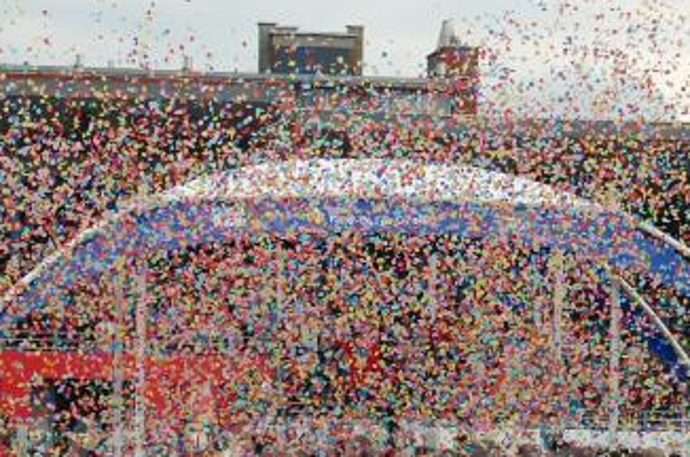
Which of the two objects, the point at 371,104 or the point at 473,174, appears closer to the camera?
the point at 473,174

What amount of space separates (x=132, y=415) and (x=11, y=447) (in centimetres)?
350

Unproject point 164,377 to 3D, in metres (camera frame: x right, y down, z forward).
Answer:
(-1.93, 1.60, 21.48)

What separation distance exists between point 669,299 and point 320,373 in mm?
5033

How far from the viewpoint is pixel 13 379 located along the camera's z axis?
827 inches

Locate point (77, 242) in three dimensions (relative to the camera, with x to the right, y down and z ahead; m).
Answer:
(-2.80, 0.14, 21.01)

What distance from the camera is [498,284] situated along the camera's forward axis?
24.2 m

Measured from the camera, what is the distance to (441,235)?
2285 cm

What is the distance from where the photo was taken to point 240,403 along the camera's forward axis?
21763mm

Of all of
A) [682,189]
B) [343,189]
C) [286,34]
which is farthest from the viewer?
[286,34]

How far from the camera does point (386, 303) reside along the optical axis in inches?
933

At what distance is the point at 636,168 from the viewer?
25861 millimetres

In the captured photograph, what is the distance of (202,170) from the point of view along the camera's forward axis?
24.4 meters

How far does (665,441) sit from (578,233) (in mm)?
3421

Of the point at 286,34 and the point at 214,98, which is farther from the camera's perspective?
the point at 286,34

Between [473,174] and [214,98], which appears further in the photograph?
[214,98]

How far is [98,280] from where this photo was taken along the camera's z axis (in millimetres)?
22021

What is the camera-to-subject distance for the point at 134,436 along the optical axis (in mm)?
20263

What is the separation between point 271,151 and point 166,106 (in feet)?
11.4

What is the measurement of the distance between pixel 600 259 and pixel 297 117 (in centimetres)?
600

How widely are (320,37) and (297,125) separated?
2024 cm

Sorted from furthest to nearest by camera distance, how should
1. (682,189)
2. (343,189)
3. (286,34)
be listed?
(286,34) > (682,189) > (343,189)

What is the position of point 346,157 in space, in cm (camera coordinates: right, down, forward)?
(1, -87, 2470)
